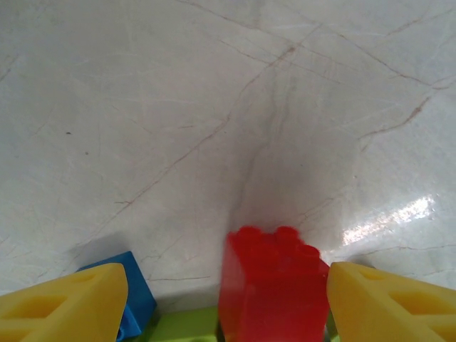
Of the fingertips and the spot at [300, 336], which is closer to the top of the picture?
the fingertips
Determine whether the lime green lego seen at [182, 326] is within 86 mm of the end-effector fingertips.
yes
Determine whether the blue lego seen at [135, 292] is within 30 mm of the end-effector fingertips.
no
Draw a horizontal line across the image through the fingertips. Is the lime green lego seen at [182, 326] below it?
yes
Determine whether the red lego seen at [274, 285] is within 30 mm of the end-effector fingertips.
yes
